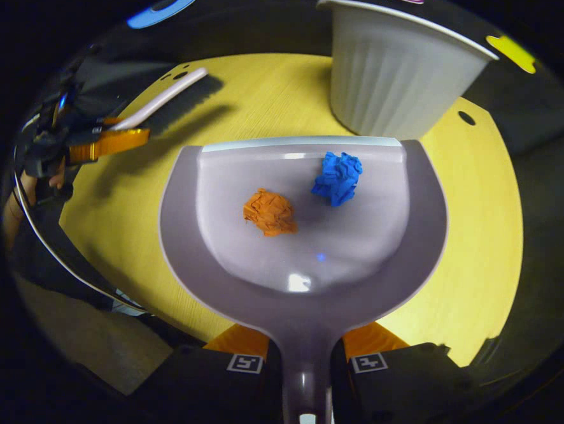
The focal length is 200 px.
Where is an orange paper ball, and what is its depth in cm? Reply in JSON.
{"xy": [270, 213], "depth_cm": 15.0}
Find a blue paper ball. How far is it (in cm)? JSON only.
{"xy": [337, 178], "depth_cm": 15.0}
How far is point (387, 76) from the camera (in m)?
0.138
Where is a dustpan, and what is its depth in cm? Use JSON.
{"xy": [304, 236], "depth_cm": 14.9}
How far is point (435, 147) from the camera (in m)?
0.294
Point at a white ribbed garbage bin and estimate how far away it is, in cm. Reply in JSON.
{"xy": [396, 77], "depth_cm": 13.4}
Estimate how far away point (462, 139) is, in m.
0.302
